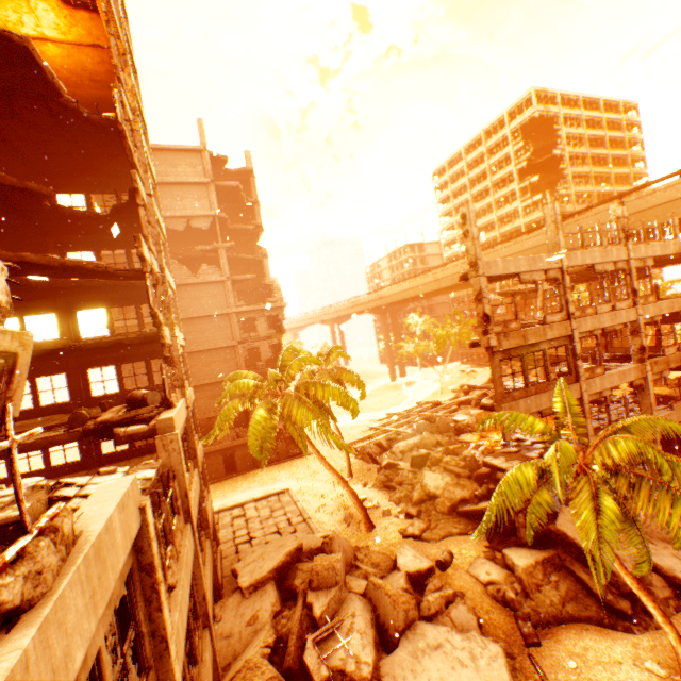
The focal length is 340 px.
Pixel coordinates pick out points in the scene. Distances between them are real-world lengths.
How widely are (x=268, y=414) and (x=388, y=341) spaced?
206ft

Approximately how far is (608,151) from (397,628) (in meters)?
72.9

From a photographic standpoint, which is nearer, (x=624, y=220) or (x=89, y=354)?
(x=89, y=354)

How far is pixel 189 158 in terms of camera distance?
32.0 metres

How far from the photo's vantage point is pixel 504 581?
44.9 feet

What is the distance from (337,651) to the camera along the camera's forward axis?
1014cm

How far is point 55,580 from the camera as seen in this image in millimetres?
2680

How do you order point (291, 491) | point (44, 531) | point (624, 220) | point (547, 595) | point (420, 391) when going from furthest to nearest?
point (420, 391) → point (291, 491) → point (624, 220) → point (547, 595) → point (44, 531)

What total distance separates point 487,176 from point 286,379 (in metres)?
58.4

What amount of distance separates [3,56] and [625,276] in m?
26.5

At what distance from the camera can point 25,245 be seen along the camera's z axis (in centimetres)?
1659

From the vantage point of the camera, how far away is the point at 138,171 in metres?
13.0

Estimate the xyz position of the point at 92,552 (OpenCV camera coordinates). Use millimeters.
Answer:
(-2314, 1977, 3172)

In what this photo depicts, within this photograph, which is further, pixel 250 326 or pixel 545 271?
pixel 250 326

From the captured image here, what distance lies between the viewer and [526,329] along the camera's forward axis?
15.1 meters

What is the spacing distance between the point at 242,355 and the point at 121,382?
15112 millimetres

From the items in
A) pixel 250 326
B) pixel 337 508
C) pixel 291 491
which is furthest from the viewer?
pixel 250 326

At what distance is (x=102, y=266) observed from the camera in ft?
40.5

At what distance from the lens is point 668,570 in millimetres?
12180

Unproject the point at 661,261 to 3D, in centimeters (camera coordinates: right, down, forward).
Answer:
(1959, -484, 2080)

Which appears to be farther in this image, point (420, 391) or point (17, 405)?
point (420, 391)

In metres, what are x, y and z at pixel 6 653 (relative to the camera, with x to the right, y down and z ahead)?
(-1.98, 1.86, 2.02)

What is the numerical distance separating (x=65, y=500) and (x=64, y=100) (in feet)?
45.2
